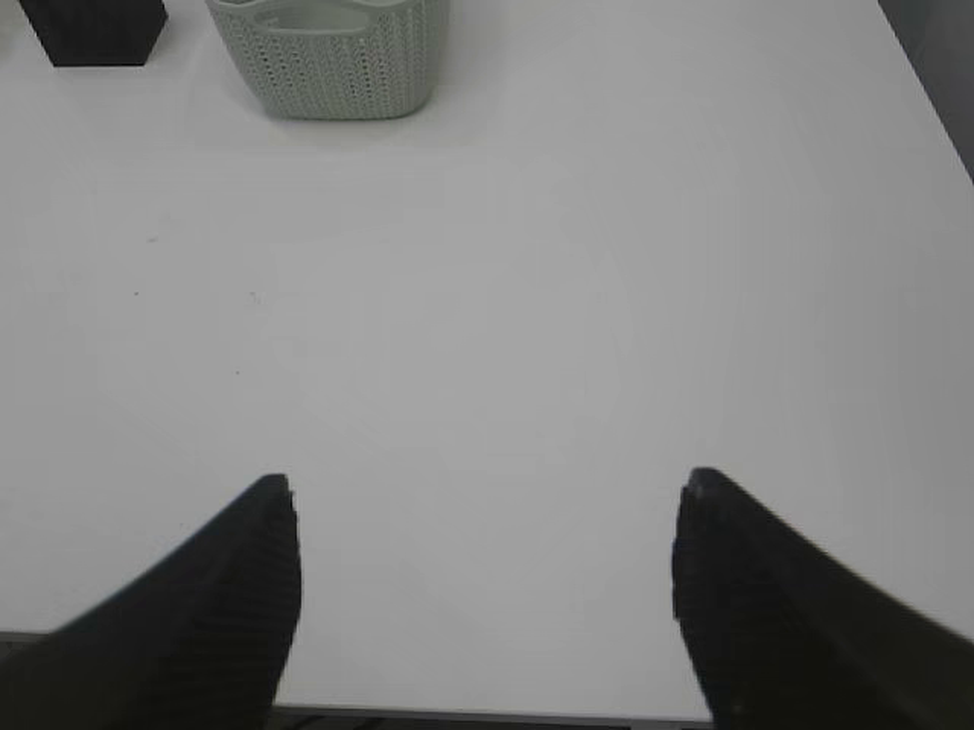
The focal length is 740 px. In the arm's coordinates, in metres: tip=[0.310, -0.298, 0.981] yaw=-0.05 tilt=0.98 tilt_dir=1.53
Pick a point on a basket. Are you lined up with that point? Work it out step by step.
Basket: at (320, 60)
Going straight down, the gripper lands at: (479, 678)
Offset right in the picture ≈ -0.098 m
Offset up in the picture ≈ 0.359 m
Picture right, in the arm's axes = (cos(yaw), sin(yaw)) = (cos(-0.05), sin(-0.05)) = (0.999, -0.050)
Picture up, in the arm's axes = (-sin(yaw), cos(yaw)) = (0.050, 0.999)
Move = offset right × picture right + offset up × picture up = -0.098 × (0.999, -0.050) + 0.359 × (0.050, 0.999) = (-0.080, 0.364) m
New position = tip + move = (0.310, -0.298) + (-0.080, 0.364) = (0.230, 0.066) m
Length of the move = √((-0.080)² + 0.364²) = 0.373 m
Lined up (within 0.02 m)? 0.373 ≥ 0.02, so no
